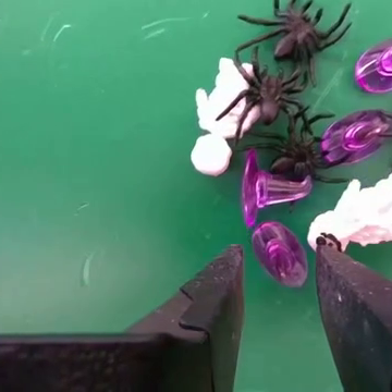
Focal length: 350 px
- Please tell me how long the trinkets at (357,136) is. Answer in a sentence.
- The longest visible dimension of the trinkets at (357,136) is 2.5 centimeters.
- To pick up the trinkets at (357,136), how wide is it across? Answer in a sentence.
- The trinkets at (357,136) is roughly 1.4 centimeters across.
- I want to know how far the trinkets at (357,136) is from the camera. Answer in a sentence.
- Seen from the camera, the trinkets at (357,136) lies at a depth of 11.1 centimeters.
